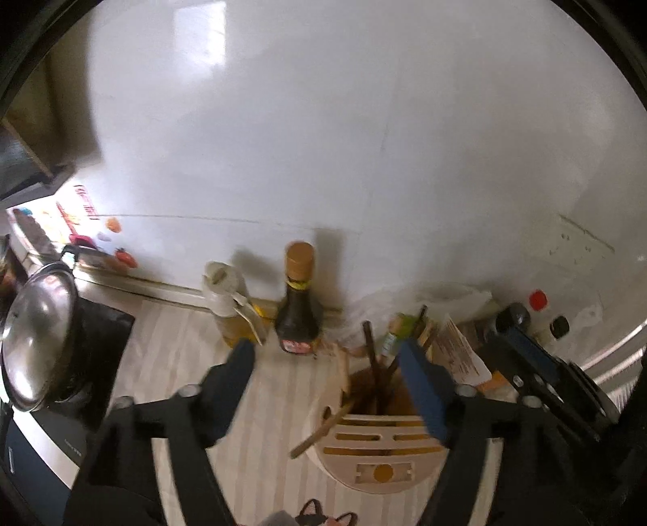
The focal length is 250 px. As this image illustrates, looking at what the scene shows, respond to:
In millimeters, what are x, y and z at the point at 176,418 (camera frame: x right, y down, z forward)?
(-51, 48, 62)

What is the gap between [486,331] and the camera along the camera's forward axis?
1.239ft

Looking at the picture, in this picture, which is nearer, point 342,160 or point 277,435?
point 342,160

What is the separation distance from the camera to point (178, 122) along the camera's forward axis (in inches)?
7.26

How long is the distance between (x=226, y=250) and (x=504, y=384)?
52.0cm

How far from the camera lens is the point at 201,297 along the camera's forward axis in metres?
0.43

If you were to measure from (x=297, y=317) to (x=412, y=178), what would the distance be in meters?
0.23

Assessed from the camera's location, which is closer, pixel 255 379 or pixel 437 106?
pixel 437 106

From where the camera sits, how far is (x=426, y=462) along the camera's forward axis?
0.17 metres

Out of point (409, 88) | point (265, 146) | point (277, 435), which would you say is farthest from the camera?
point (277, 435)

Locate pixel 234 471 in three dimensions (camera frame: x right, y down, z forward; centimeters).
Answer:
(-14.8, 31.6, 28.4)

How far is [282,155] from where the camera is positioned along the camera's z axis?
0.22m

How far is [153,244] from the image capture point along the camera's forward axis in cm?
34.2

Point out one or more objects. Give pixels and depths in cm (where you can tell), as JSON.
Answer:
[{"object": "lidded steel pot", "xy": [36, 335]}, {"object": "lighter stick", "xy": [323, 429]}, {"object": "round beige utensil holder", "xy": [375, 457], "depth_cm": 17.5}, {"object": "white-capped oil bottle", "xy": [226, 299], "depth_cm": 30.2}, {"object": "dark sauce bottle", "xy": [297, 307], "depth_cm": 31.9}]

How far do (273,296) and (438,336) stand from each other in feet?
0.93

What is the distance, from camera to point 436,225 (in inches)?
10.67

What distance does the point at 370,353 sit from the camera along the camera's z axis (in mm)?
209

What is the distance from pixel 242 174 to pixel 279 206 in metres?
0.06
